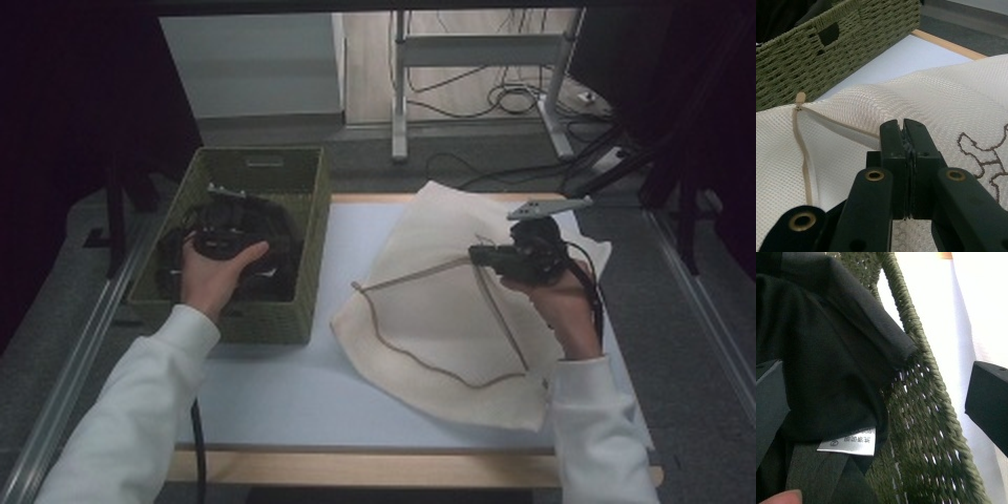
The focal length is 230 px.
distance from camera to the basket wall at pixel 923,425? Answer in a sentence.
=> The estimated depth of the basket wall at pixel 923,425 from the camera is 17.7 centimeters.
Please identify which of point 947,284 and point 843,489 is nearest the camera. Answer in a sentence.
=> Out of point 947,284 and point 843,489, closest to the camera is point 843,489.
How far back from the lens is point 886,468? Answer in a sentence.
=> The range from the camera to point 886,468 is 22.8 centimeters.
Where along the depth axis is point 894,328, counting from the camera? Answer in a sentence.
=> Looking through the camera, point 894,328 is about 16.4 centimeters away.
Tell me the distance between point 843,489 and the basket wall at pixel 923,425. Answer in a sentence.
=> In the real scene, point 843,489 and the basket wall at pixel 923,425 are separated by 7.5 centimeters, point to point.
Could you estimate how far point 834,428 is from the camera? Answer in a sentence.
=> In this image, the depth of point 834,428 is roughly 14.3 centimeters.
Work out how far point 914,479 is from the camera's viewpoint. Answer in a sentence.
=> Point 914,479 lies at roughly 20.2 centimeters from the camera.
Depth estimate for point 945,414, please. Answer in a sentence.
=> The depth of point 945,414 is 15.0 centimeters.
